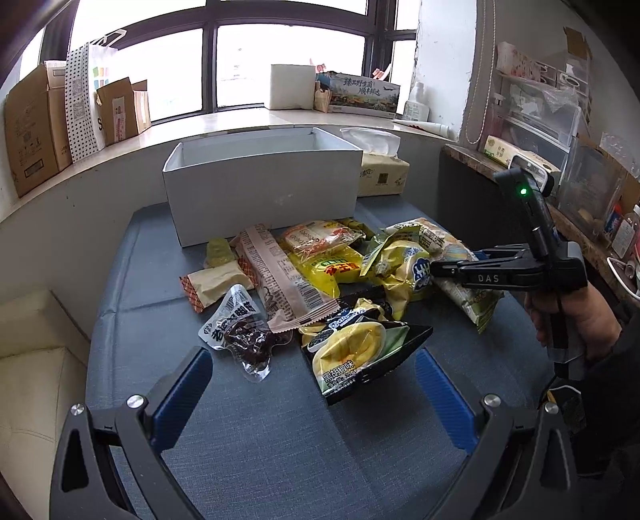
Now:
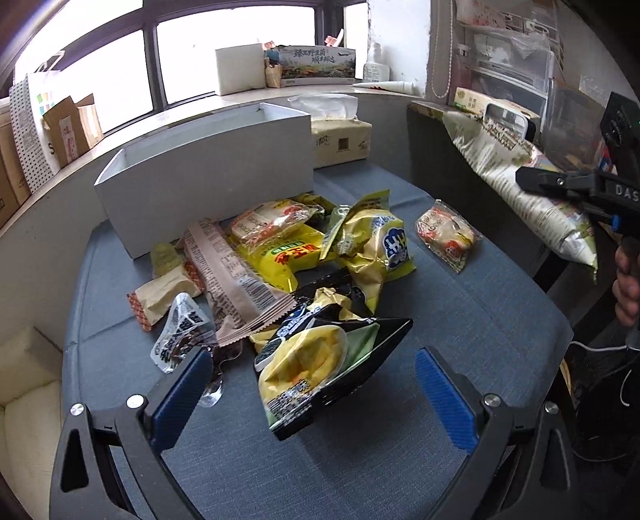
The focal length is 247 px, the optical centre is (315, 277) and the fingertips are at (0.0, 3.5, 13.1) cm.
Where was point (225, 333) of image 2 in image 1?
[276, 323]
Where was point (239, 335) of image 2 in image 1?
[290, 326]
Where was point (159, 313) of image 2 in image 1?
[212, 298]
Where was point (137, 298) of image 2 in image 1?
[191, 282]
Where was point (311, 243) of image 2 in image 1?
[353, 261]
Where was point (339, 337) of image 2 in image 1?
[380, 331]
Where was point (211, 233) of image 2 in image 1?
[268, 239]
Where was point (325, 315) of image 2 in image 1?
[370, 315]
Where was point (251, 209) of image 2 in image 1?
[303, 224]
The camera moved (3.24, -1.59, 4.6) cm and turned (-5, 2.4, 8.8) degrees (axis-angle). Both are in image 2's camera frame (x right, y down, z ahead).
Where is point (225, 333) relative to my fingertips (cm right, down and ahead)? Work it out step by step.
Match in image 1: (276, 323)
Lens distortion: too large to triangulate
Depth by eye: about 18.9 cm
Right of the camera: about -7.4 cm
Down from the camera: about 4.6 cm
From the fingertips = (right, down, depth) - fingertips = (-7.4, 4.6, 18.9) - (0.0, 3.5, 13.1) = (-7.4, 1.1, 5.8) cm
Would the fingertips close on that exact spot? no
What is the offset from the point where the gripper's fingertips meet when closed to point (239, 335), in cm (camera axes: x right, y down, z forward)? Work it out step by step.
Match in image 1: (290, 326)
Lens distortion: too large to triangulate
Depth by eye: about 18.8 cm
Right of the camera: about -6.1 cm
Down from the camera: about 4.7 cm
From the fingertips = (right, down, depth) - fingertips = (-6.1, 4.7, 18.8) - (0.0, 3.5, 13.1) = (-6.1, 1.2, 5.7) cm
Would the fingertips close on that exact spot? no
